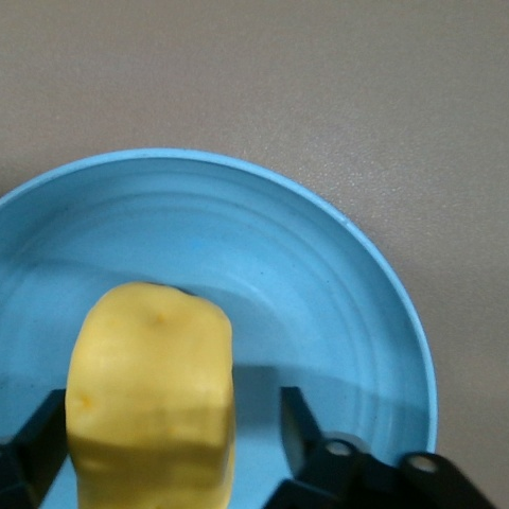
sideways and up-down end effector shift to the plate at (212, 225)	Right: 1.4 centimeters and up: 7.2 centimeters.
